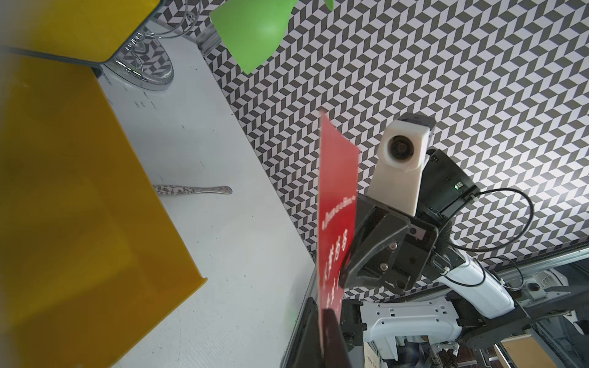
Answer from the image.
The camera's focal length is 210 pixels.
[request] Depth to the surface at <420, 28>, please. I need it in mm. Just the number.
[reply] 528
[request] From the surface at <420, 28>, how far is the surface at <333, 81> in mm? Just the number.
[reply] 241
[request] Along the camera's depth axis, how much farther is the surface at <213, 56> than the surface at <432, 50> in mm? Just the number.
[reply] 120
